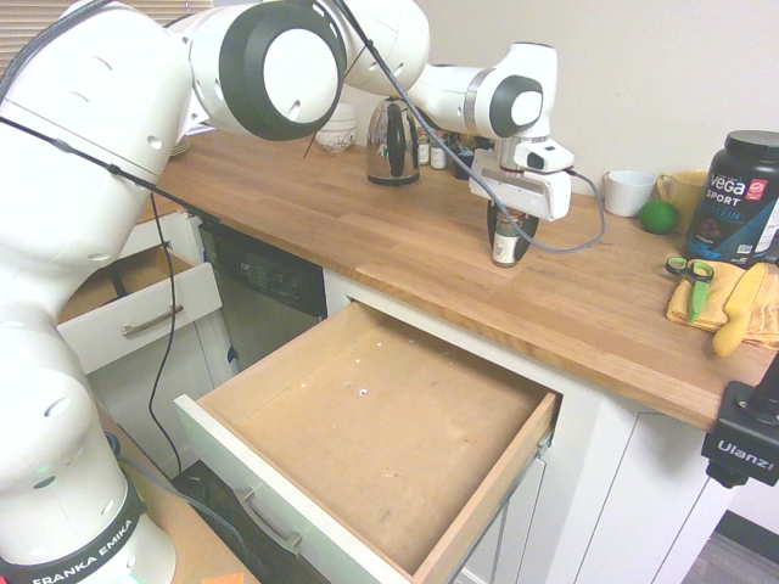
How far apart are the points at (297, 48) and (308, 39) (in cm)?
1.3
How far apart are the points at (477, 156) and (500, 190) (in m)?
0.08
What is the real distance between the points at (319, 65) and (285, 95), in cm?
3.7
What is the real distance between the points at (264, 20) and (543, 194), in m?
0.53
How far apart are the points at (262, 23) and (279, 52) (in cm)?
2.3
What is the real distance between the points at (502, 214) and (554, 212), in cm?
13.8
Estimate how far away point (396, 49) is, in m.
0.48
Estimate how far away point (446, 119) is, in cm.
71.8
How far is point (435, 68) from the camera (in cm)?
70.8
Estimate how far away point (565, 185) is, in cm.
73.8
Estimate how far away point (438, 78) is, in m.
0.71
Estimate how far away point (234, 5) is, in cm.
38.4
